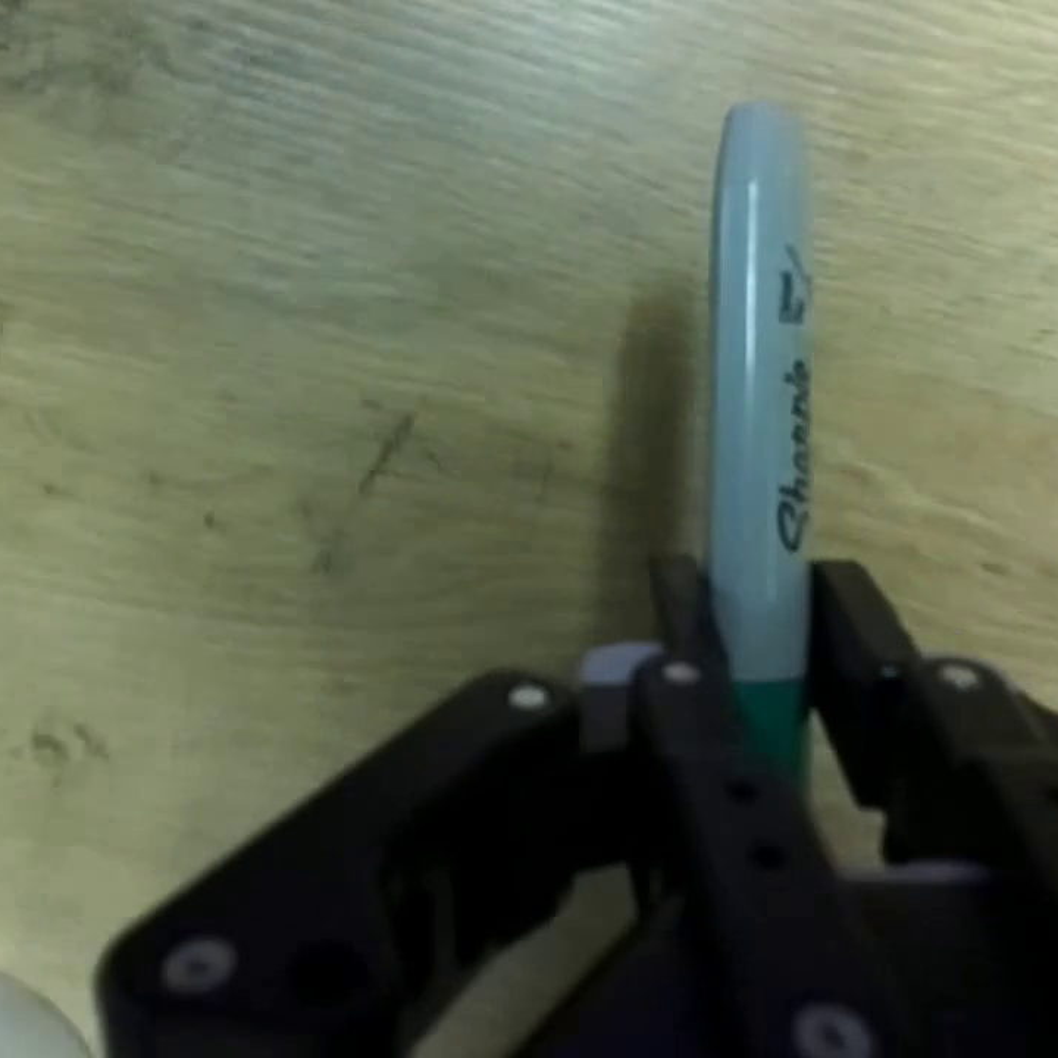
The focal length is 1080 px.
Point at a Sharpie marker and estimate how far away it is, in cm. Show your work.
Location: (758, 368)
Endpoints: (705, 442), (808, 444)
Size in the image = sqrt((808 - 705)^2 + (444 - 442)^2) = 103 px
True size: about 1.5 cm
Distance = focal length * true size / size in the image = 1080 * 1.5 / 103 = 15.7 cm
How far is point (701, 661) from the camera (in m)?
0.13
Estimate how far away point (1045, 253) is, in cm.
23.8
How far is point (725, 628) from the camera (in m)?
0.16
